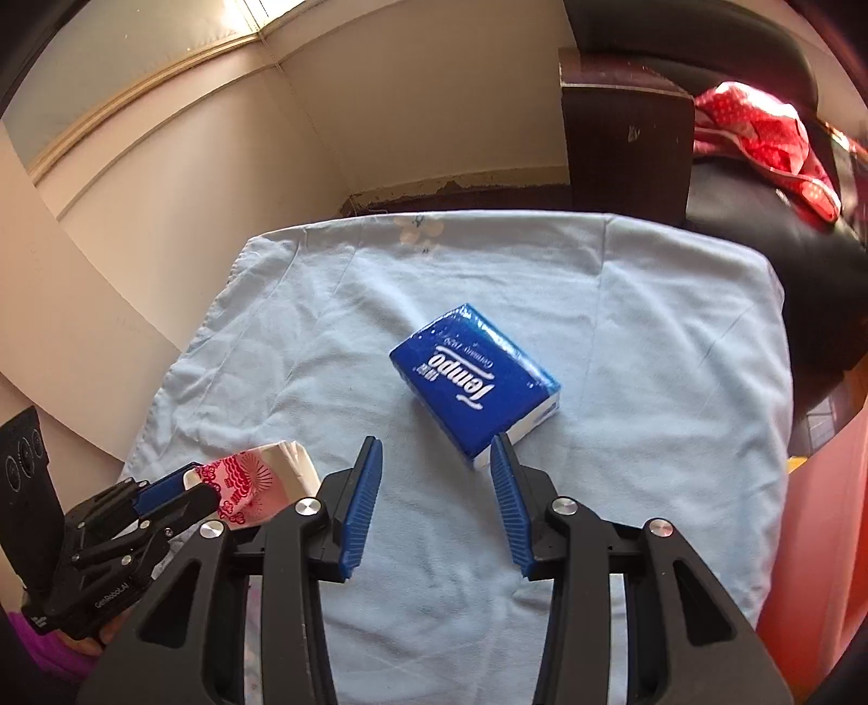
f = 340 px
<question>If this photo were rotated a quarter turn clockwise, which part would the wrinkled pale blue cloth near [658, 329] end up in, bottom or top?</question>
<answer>bottom</answer>
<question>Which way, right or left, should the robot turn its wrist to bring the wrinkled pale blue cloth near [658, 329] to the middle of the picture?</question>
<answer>right</answer>
